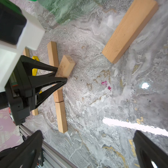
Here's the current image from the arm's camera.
what's the side-to-side gap from the fingers to the loose wood block seen at 130,28
5 centimeters to the right

what's the side-to-side gap from the fingers to the held block seen at 66,63
4 centimeters to the left

Still short of the loose wood block seen at 130,28 after the jaws advance 15 centimeters straight ahead?
no

What's the range from the camera to the held block seen at 66,63?
about 18 centimeters

